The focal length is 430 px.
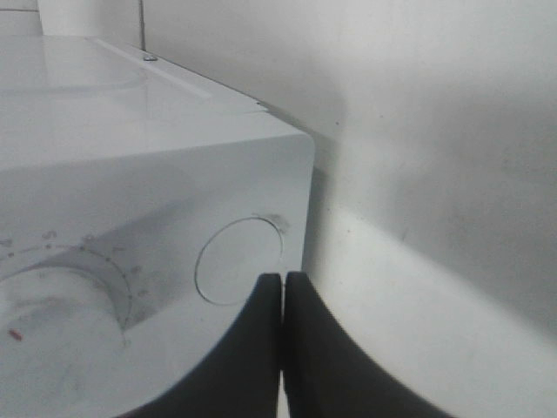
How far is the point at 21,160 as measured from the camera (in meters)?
0.11

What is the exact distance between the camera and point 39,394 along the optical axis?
115 millimetres

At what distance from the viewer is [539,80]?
0.351 feet

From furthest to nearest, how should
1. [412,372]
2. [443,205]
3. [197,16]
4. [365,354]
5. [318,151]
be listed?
[197,16] > [318,151] > [412,372] > [443,205] > [365,354]

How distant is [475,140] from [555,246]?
0.112 ft

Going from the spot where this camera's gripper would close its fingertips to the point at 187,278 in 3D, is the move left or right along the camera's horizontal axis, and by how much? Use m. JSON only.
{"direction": "left", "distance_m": 0.031}

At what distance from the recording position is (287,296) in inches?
4.03

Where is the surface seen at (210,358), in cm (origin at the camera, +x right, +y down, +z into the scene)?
(-1.2, 2.9, 7.7)

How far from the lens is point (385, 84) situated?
0.486 ft

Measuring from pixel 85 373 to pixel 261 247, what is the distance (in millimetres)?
69

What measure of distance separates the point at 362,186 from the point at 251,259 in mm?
50

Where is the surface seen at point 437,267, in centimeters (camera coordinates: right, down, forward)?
(5.1, 2.5, 14.2)

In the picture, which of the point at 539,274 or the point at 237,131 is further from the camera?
the point at 237,131

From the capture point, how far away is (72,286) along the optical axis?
0.11m

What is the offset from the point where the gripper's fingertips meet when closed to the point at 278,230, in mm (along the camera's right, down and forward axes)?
(0, -17, 43)

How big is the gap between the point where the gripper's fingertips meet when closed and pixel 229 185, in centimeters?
4.3

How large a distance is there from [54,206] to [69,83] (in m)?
0.10

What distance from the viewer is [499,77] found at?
115 millimetres

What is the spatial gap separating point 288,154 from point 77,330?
0.08 metres

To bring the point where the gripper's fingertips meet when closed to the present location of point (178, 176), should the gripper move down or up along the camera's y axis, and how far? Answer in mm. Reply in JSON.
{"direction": "up", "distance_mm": 36}

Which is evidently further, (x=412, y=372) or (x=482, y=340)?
(x=412, y=372)

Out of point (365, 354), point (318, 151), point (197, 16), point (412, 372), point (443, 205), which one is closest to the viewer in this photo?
point (365, 354)

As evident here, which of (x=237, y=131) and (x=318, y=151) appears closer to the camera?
(x=237, y=131)

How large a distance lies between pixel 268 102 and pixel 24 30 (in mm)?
773

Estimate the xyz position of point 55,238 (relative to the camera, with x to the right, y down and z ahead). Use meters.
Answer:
(-0.060, 0.012, 0.118)

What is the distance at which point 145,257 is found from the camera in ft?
0.44

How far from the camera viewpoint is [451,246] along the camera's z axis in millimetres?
136
